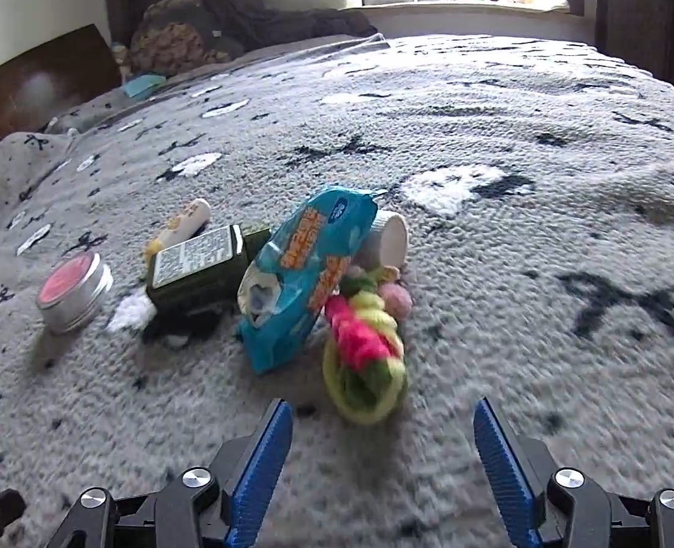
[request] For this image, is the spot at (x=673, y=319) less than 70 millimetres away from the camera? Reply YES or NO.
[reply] NO
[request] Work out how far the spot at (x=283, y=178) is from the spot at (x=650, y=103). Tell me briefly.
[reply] roughly 520 millimetres
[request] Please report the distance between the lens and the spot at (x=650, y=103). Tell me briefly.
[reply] About 357 millimetres.
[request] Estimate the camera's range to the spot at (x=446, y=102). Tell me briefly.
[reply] Estimated at 408 millimetres.
